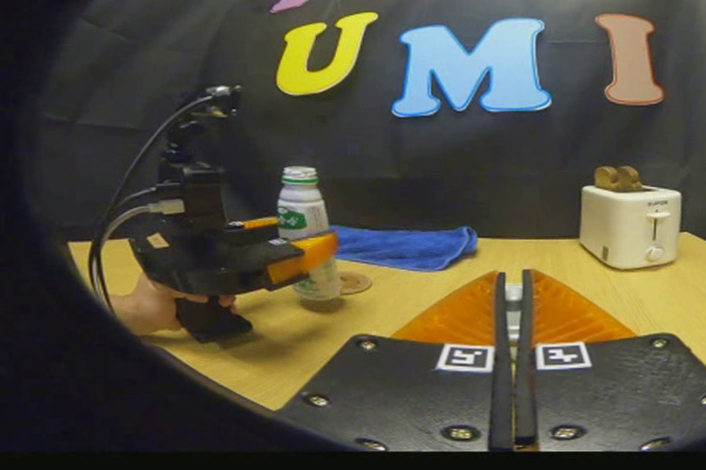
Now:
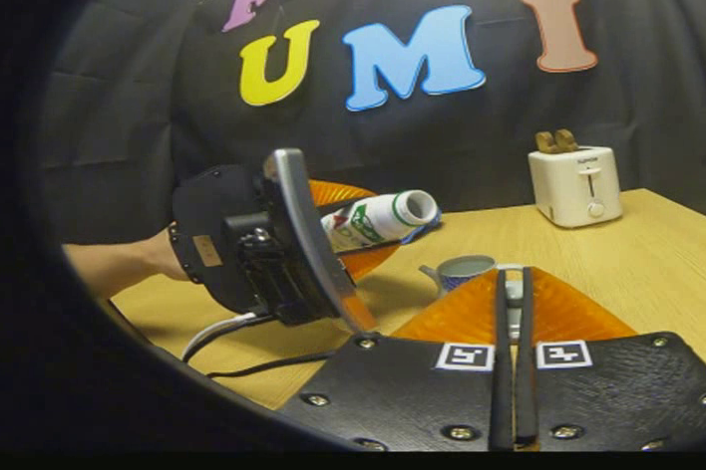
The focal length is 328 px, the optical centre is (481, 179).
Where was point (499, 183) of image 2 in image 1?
[545, 214]
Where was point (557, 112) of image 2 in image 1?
[617, 145]
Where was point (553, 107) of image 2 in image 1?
[614, 139]
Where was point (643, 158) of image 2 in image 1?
[692, 202]
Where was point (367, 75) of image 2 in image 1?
[421, 79]
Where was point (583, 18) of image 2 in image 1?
[655, 49]
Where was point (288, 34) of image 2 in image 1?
[341, 23]
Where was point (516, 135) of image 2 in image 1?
[569, 165]
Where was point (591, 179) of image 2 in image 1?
[657, 223]
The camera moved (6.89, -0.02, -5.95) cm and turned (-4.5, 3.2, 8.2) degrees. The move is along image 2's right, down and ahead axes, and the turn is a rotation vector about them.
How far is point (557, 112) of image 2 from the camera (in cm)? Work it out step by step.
Match in image 1: (617, 145)
Lens distortion: too large to triangulate
Estimated depth ~ 77.2 cm
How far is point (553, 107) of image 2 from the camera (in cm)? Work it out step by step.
Match in image 1: (614, 139)
Lens distortion: too large to triangulate
Estimated depth ~ 77.1 cm
